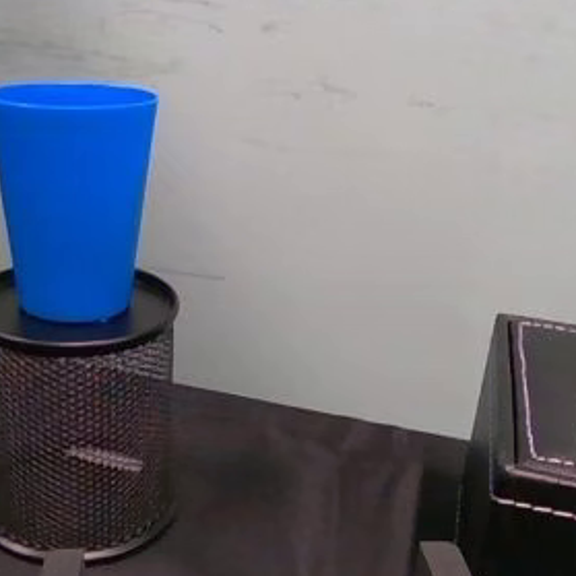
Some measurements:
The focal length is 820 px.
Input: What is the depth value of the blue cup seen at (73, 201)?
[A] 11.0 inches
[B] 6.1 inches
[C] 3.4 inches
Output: A
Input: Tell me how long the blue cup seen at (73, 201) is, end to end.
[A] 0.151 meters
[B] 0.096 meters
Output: B
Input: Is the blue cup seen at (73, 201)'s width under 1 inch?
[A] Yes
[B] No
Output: B
